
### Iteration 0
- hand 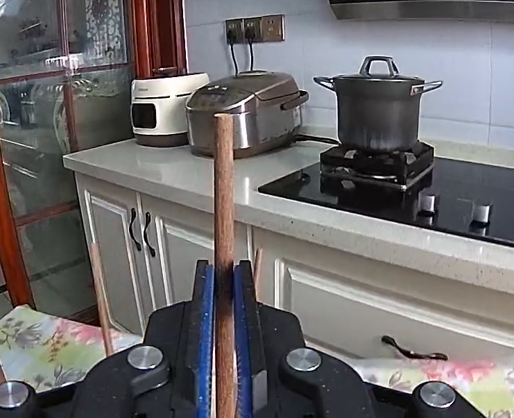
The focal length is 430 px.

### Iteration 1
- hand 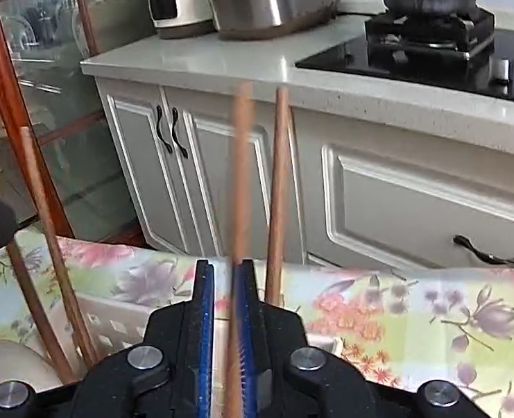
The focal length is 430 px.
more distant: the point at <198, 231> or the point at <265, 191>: point at <198, 231>
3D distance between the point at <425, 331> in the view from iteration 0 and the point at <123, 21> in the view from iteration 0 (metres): 1.54
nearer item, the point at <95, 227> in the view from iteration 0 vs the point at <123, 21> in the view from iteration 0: point at <95, 227> in the view from iteration 0
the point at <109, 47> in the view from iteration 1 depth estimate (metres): 1.40
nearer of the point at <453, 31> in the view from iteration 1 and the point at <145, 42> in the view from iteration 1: point at <453, 31> in the view from iteration 1
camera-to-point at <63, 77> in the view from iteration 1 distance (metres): 1.30
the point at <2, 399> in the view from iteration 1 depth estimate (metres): 0.06
